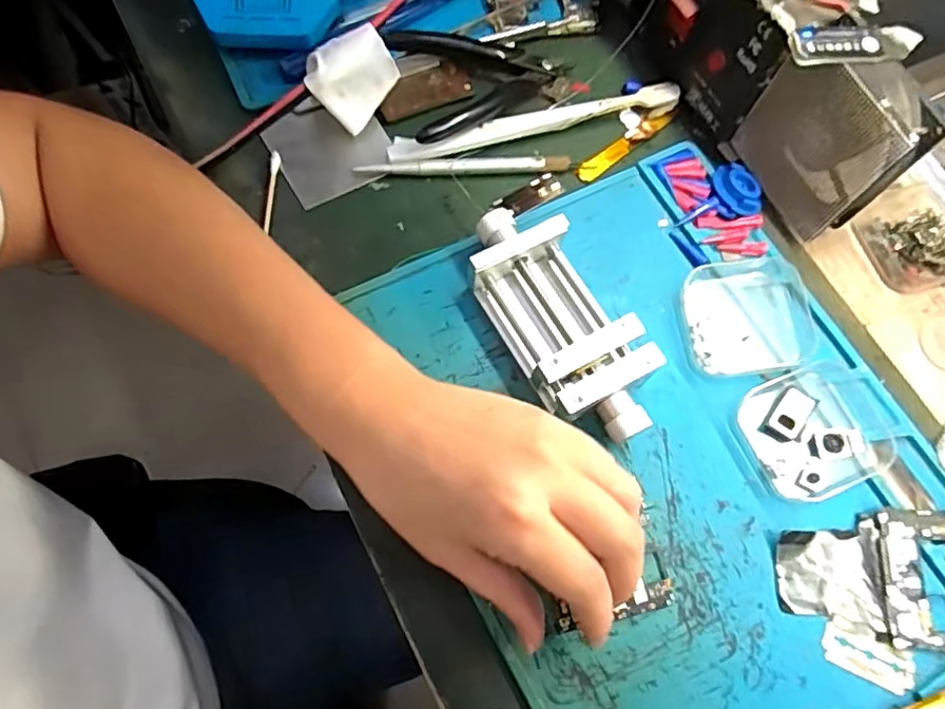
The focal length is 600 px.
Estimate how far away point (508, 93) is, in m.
0.361
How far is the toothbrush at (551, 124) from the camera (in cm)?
36.9
